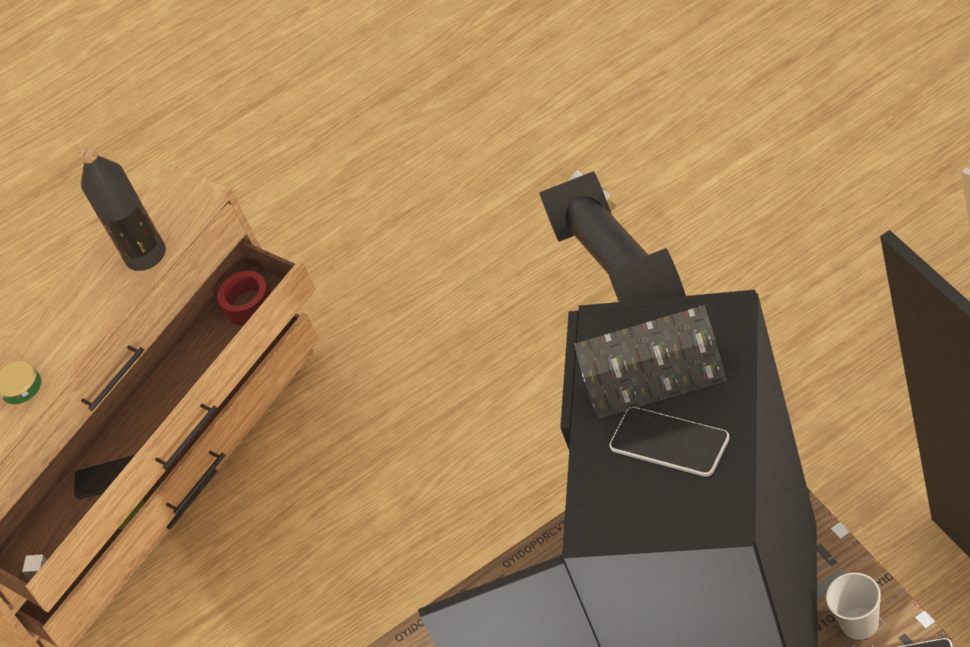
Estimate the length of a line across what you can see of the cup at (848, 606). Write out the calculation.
Actual size ≈ 8.0 cm
Edge pixels: (828, 606), (879, 606)
Size in the image = 879 − 828 = 51 px
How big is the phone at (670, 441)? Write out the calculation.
Actual size ≈ 14.9 cm
Edge pixels: (618, 427), (721, 455)
Size in the image = √((721 − 618)² + (455 − 427)²) = 107 px
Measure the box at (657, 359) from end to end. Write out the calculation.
Actual size ≈ 17.9 cm
Edge pixels: (584, 381), (715, 342)
Size in the image = √((715 − 584)² + (381 − 342)²) = 137 px
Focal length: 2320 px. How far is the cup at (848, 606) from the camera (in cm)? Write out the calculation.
Distance = focal length × actual size / size in the image = 2320 × 8.0 / 51 = 363.9 cm
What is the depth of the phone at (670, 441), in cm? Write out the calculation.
Distance = focal length × actual size / size in the image = 2320 × 14.9 / 107 = 323.1 cm
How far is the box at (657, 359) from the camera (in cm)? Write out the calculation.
Distance = focal length × actual size / size in the image = 2320 × 17.9 / 137 = 303.1 cm
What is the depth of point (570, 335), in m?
3.24
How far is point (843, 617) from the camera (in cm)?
345.1
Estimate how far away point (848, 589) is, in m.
3.52
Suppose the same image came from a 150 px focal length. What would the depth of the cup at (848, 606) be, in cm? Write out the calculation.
Distance = focal length × actual size / size in the image = 150 × 8.0 / 51 = 23.5 cm
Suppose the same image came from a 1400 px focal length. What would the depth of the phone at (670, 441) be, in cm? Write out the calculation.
Distance = focal length × actual size / size in the image = 1400 × 14.9 / 107 = 195.0 cm
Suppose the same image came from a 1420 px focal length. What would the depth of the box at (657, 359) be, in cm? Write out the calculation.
Distance = focal length × actual size / size in the image = 1420 × 17.9 / 137 = 185.5 cm
